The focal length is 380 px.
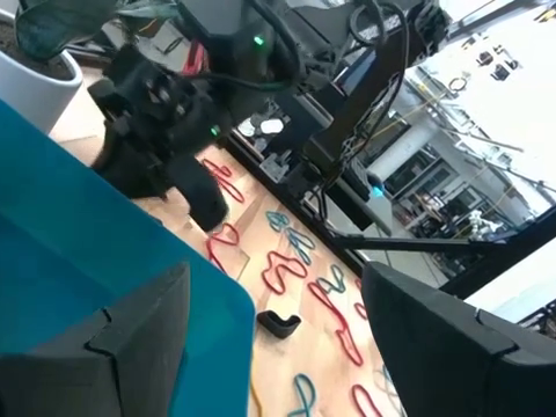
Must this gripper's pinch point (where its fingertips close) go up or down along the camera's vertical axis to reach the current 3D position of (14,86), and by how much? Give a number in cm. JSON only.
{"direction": "up", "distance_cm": 10.2}

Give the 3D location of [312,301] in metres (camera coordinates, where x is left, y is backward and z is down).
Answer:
(-0.049, -0.561, 0.138)

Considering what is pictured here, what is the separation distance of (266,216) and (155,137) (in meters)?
0.398

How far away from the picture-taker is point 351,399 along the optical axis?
442 millimetres

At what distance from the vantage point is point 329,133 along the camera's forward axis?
0.729 m

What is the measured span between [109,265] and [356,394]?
338 mm

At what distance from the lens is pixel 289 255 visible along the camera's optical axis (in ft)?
2.030

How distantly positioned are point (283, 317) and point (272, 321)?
0.054m

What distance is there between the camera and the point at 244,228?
0.567 m

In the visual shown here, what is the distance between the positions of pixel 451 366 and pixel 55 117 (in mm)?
301

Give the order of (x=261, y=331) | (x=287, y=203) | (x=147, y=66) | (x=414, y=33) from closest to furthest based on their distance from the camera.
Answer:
(x=147, y=66) → (x=261, y=331) → (x=414, y=33) → (x=287, y=203)

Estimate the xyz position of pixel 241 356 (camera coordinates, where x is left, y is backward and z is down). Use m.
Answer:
(0.025, -0.256, 0.102)

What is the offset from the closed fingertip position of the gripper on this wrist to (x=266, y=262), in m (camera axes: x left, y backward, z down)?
(0.017, -0.430, 0.057)

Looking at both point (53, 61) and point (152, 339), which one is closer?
point (152, 339)

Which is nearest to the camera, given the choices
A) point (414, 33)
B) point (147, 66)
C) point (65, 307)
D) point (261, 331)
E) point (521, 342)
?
point (521, 342)

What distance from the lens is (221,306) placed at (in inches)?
10.59

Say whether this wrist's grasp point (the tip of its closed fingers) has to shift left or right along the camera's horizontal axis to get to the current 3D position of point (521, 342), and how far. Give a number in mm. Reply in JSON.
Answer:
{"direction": "right", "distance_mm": 40}

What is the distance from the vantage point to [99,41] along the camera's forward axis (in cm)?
58.6

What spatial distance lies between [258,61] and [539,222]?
68.3 centimetres

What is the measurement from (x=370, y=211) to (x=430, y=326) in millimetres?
1071

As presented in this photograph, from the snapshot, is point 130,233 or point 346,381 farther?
point 346,381

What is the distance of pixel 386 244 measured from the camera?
31.74 inches

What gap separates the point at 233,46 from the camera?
250 millimetres

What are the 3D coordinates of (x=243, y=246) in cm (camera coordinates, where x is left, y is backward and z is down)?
(4.8, -52.1, 5.2)

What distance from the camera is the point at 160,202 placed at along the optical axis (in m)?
0.435

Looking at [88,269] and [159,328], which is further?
[88,269]

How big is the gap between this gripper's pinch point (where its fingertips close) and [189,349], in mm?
206
